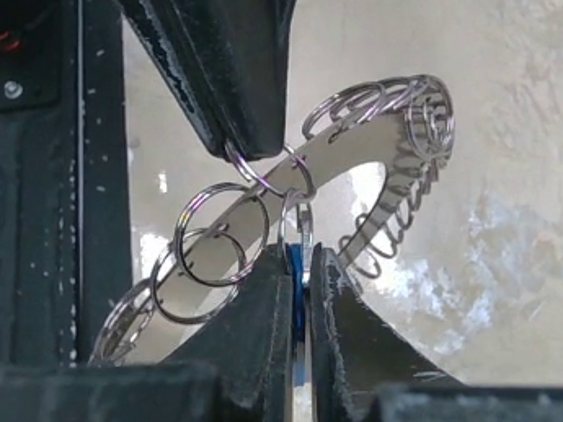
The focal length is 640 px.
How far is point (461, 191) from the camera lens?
0.479 metres

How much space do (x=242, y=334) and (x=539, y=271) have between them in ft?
1.336

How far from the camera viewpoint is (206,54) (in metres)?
0.116

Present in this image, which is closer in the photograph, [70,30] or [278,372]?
[278,372]

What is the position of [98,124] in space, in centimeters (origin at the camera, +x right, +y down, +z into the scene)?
(-14.7, -7.0, 52.0)

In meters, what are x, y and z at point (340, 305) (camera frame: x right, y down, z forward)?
(0.010, 0.015, 0.104)

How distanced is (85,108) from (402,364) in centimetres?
49.0

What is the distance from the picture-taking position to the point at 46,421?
33 millimetres

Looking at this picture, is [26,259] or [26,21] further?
[26,21]

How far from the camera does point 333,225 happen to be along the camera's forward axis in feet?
1.548

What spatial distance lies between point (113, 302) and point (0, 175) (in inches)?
5.41

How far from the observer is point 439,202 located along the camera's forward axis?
18.75 inches

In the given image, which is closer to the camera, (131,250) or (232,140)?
(232,140)

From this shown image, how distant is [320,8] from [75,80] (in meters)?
0.215

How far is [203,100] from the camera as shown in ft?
0.407

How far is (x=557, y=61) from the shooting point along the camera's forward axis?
518mm

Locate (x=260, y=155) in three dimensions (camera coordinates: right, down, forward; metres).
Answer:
(-0.004, -0.012, 0.133)

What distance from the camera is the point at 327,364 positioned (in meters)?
0.082

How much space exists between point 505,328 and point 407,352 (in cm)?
38.5

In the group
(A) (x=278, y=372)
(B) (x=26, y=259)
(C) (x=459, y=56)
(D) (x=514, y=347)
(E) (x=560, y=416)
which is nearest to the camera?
(E) (x=560, y=416)

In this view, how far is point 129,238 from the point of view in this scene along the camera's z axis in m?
0.481

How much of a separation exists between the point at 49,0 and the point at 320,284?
50.6 cm

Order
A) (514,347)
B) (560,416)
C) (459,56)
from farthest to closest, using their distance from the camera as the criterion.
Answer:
(459,56), (514,347), (560,416)
